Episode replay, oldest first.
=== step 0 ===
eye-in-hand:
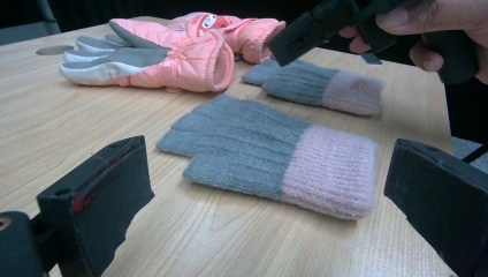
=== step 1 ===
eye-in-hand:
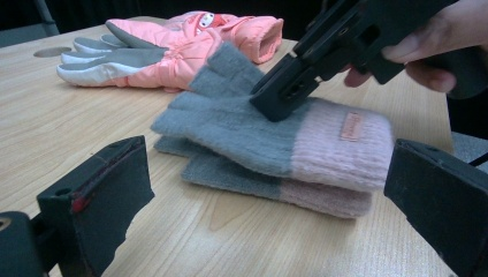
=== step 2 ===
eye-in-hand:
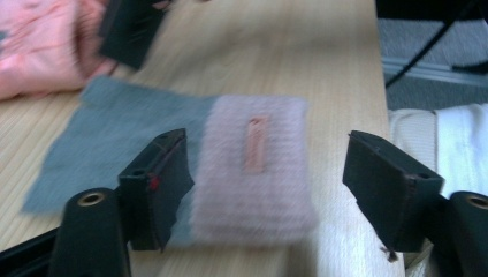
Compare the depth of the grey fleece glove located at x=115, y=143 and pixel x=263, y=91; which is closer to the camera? the grey fleece glove located at x=115, y=143
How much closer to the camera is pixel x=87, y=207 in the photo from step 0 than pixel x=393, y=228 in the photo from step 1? 7.8 centimeters
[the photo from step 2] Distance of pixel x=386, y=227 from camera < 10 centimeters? yes
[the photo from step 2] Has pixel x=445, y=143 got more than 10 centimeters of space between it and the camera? yes
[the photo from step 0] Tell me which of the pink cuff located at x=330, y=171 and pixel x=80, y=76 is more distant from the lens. pixel x=80, y=76
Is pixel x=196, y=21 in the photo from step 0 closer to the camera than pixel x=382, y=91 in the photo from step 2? no
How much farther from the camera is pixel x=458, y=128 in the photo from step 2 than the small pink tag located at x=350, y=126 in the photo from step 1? 3.6 centimeters
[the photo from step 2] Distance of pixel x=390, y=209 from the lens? about 7.4 centimeters
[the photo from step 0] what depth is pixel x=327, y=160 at about 16.1 centimeters
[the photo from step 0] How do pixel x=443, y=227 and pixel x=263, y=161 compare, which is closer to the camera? pixel x=443, y=227
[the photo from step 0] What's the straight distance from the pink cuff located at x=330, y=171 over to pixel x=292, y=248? about 5.2 centimeters
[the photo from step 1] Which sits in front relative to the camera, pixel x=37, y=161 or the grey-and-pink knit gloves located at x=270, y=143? the grey-and-pink knit gloves located at x=270, y=143
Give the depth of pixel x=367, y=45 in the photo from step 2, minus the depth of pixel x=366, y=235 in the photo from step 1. 7.3 centimeters
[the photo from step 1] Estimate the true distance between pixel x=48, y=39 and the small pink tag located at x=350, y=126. about 51.3 centimeters
